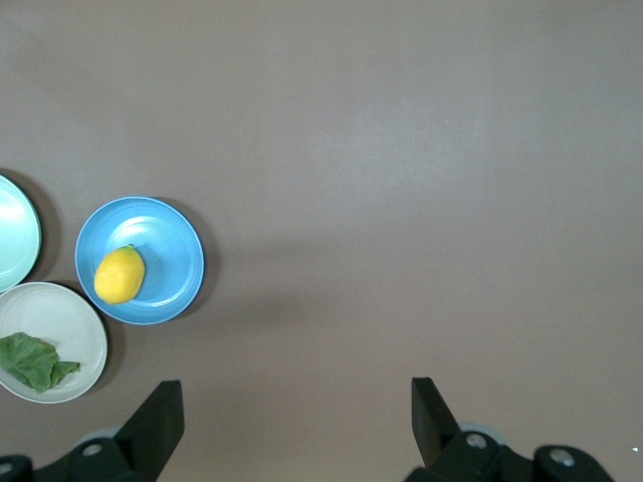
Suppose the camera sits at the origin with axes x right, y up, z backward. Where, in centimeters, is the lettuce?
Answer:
[-45.7, -18.1, -59.9]
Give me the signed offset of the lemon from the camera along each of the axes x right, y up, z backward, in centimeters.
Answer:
[-28.5, -3.7, -54.5]
